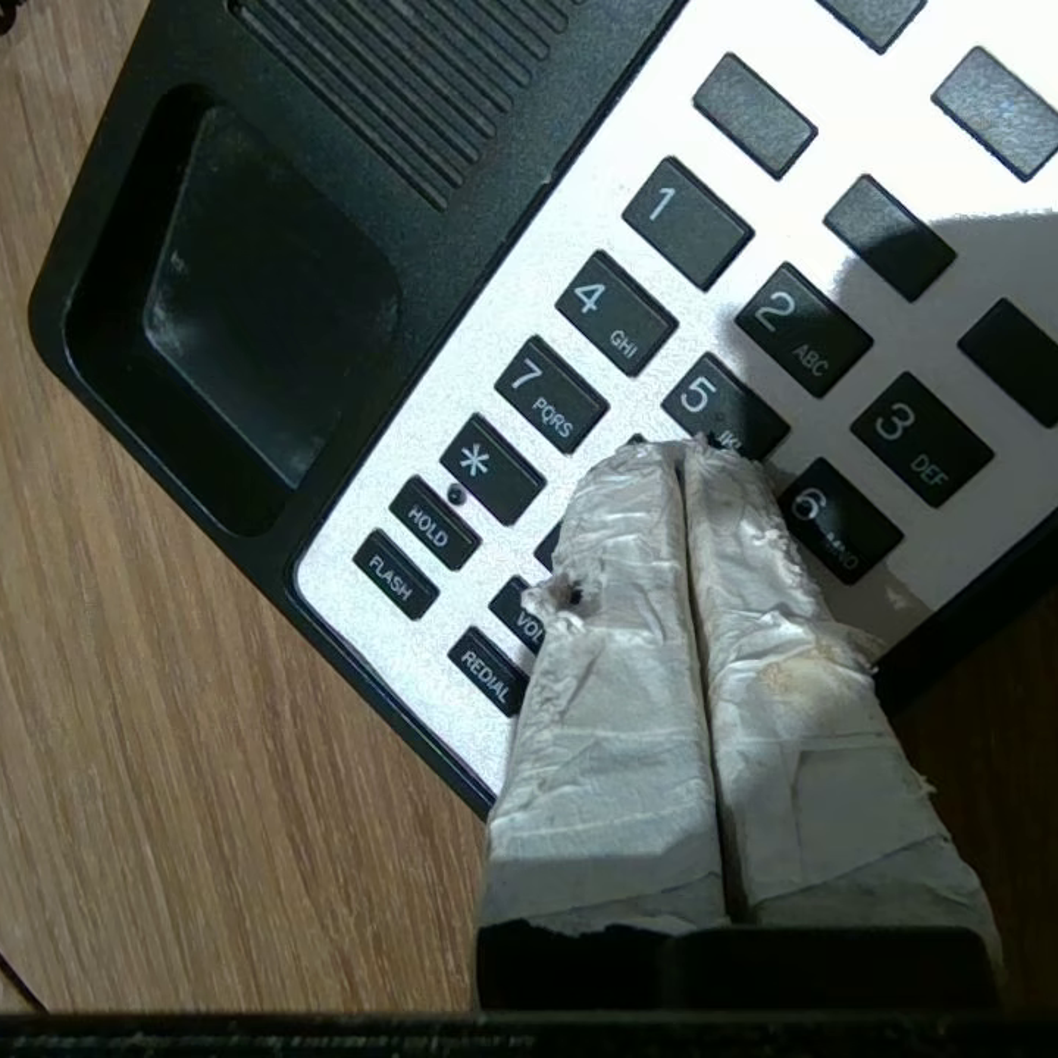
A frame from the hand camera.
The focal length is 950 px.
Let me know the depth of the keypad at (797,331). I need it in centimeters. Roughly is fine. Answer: ~12 centimetres
